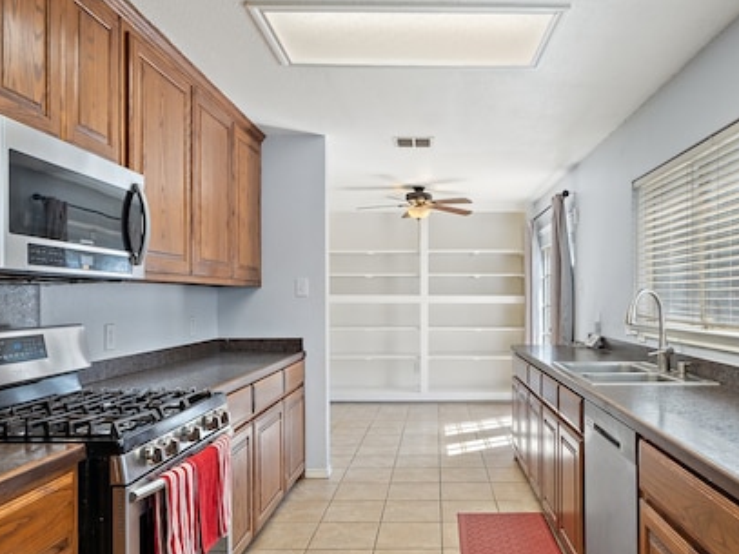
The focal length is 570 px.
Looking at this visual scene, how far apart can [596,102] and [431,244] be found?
3889mm

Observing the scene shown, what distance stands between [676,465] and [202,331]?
3050 mm

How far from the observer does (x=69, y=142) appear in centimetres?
200

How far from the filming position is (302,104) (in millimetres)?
3300

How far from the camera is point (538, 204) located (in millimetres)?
6240

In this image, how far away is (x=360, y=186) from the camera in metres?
5.75

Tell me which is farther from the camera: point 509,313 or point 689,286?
point 509,313

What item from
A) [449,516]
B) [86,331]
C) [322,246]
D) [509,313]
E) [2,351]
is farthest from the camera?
[509,313]

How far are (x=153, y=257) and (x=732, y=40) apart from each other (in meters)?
2.52

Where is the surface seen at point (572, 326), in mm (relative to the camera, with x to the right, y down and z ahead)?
(1719, 413, 4615)

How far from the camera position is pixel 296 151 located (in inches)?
158

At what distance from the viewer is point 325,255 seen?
3956 mm

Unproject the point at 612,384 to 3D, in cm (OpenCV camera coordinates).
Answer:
(104, 46, 231)

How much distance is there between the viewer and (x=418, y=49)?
8.65 feet

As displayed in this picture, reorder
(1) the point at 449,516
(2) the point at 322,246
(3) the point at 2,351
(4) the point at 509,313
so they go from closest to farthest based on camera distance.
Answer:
1. (3) the point at 2,351
2. (1) the point at 449,516
3. (2) the point at 322,246
4. (4) the point at 509,313

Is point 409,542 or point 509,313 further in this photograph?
point 509,313

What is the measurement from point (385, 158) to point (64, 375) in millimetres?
2943

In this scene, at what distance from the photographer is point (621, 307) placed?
351 centimetres

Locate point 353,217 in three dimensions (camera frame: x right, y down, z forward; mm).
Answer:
(-168, -720, 6953)

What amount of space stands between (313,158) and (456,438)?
2702 millimetres

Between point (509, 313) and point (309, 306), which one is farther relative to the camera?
point (509, 313)

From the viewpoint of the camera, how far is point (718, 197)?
2.33 meters

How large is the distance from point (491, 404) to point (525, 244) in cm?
194
